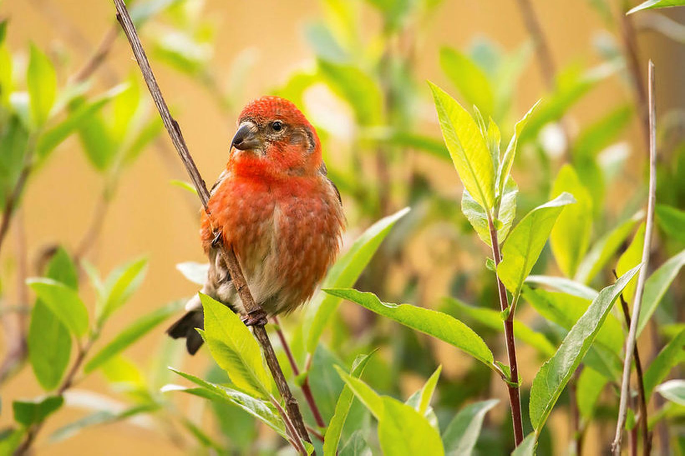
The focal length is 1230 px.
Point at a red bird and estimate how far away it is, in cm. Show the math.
Location: (268, 215)
Endpoints: (194, 353), (295, 107)
Apparent size = √((295 - 194)² + (353 - 107)²) = 266 px
Actual size ≈ 13.9 cm
Distance from the camera = focal length · actual size / apparent size = 1230 · 13.9 / 266 = 64.3 cm
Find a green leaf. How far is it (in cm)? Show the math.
Location: (424, 322)
Endpoints: (324, 290), (491, 351)
Apparent size = √((491 - 324)² + (351 - 290)²) = 178 px
Actual size ≈ 7.0 cm
Distance from the camera = focal length · actual size / apparent size = 1230 · 7.0 / 178 = 48.4 cm
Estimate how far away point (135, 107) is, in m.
0.805
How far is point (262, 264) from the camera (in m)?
0.645
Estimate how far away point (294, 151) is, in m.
0.638
